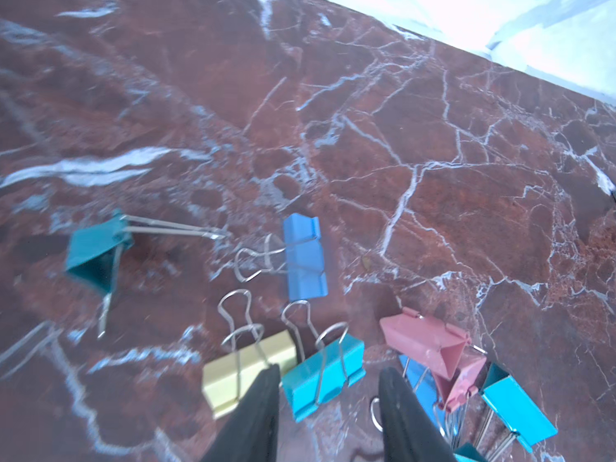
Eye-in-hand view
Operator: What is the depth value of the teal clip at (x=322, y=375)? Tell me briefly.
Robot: The camera is 0.159 m from the teal clip at (x=322, y=375).
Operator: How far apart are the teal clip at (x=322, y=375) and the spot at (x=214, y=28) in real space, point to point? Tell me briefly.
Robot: Estimated: 0.247 m.
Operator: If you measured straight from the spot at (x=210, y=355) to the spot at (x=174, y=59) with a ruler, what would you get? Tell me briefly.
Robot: It comes to 0.195 m.
